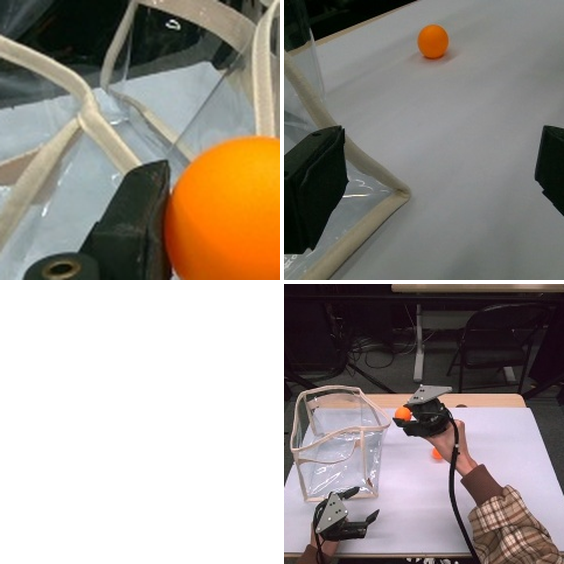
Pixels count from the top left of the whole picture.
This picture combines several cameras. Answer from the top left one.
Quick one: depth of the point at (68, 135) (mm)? roughly 199mm
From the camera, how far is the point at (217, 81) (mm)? roughly 538mm
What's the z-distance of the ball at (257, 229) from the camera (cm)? roughly 7.6cm
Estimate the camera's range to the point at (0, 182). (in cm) roughly 24.2cm
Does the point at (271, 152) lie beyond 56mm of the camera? yes
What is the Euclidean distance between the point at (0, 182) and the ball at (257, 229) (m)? roughly 0.190m
